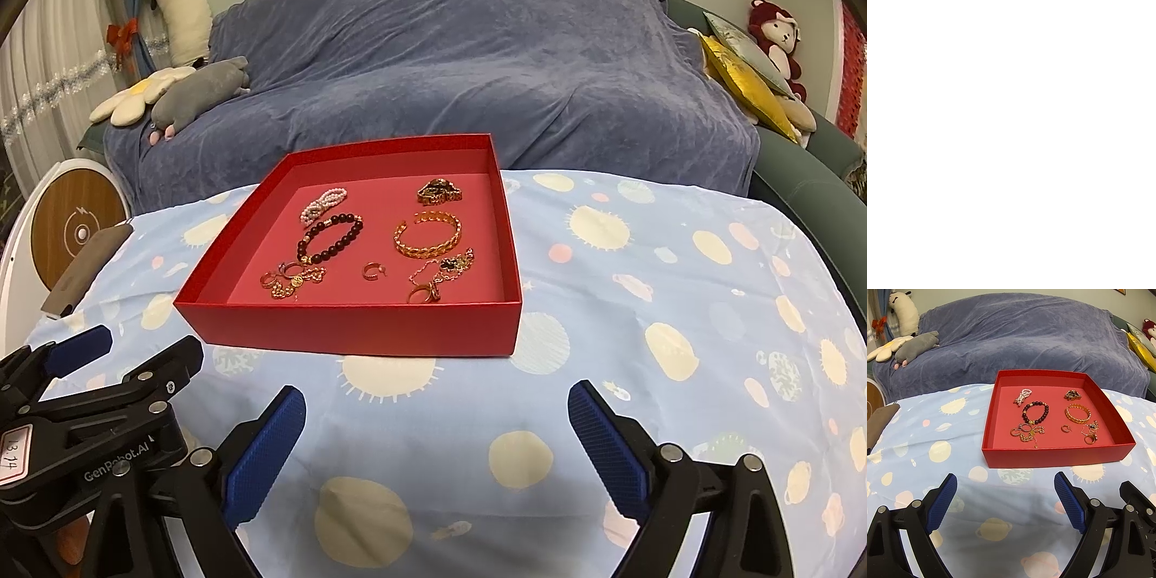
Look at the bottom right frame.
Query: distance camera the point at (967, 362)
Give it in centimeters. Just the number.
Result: 68.6
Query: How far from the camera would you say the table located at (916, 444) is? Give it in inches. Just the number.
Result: 9.0
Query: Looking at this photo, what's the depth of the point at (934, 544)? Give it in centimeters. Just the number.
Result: 11.5
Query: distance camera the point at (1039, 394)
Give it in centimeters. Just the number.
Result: 32.1
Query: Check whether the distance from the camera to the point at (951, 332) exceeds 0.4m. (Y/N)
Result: Y
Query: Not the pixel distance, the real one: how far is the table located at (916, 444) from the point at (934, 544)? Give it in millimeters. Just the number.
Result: 191
